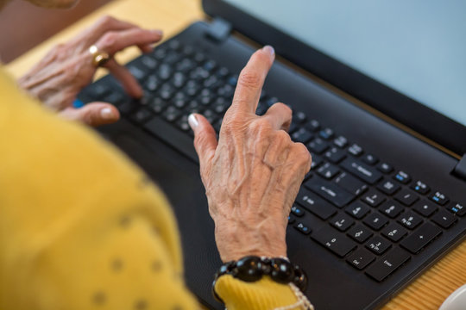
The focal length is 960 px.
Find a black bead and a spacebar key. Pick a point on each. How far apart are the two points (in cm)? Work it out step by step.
Black bead: at (248, 269), depth ≈ 69.7 cm
Spacebar key: at (172, 137), depth ≈ 89.0 cm
Difference across the image ≈ 12.0 cm
Depth difference = 89.0 - 69.7 = 19.3 cm
Total distance = sqrt(difference across the image^2 + depth difference^2) = sqrt(12.0^2 + 19.3^2) = 22.7 cm
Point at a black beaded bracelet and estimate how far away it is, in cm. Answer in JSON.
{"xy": [262, 269], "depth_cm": 69.9}
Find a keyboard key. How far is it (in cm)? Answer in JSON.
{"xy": [334, 241], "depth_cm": 77.8}
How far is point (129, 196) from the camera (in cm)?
53.8
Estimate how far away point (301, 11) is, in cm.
92.5
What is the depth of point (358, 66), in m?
0.897
